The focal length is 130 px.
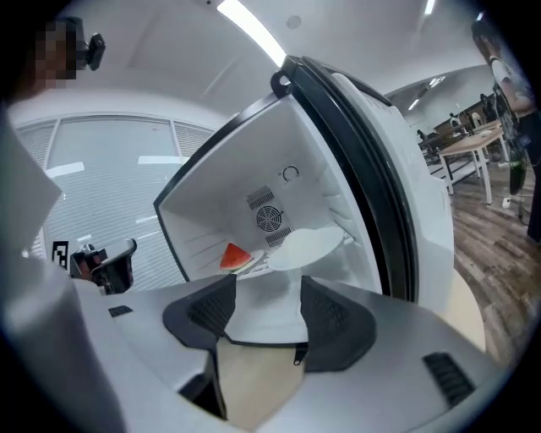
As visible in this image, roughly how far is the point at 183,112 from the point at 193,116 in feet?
0.475

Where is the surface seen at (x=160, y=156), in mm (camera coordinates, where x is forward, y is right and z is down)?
(839, -931, -513)

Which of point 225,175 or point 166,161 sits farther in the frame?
point 166,161

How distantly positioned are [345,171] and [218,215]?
42.5cm

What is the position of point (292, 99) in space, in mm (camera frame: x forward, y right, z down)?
(148, 34, -173)

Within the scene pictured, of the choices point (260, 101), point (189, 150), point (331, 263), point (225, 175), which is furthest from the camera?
point (189, 150)

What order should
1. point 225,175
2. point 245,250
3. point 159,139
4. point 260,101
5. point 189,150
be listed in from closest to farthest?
point 260,101
point 225,175
point 245,250
point 159,139
point 189,150

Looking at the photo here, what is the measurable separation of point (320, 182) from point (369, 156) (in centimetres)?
16.3

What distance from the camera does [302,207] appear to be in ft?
1.230

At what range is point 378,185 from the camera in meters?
0.106

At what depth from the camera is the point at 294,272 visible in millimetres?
414

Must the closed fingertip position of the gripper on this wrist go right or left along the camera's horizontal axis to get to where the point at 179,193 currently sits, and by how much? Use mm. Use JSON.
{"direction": "left", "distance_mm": 203}

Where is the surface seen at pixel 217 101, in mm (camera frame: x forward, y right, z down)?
(1848, -978, -2183)

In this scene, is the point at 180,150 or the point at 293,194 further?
the point at 180,150

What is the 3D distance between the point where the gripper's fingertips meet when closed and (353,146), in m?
0.159

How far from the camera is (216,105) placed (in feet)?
5.872

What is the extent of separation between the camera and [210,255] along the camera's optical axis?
1.171 feet

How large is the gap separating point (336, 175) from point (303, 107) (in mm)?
108

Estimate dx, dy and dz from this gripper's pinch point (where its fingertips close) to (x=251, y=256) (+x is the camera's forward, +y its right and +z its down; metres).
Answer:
(0.231, -0.041, 0.055)

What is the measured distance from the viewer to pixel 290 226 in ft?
1.294

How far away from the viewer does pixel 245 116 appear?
17.3cm

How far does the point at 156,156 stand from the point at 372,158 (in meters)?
1.343

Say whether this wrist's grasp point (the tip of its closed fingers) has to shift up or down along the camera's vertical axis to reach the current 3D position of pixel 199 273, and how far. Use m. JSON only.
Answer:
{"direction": "down", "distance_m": 0.098}

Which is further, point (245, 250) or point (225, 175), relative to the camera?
point (245, 250)

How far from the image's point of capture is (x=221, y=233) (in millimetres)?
437

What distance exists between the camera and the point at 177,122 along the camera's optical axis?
103.9 centimetres

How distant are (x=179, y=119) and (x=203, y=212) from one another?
4.873 ft
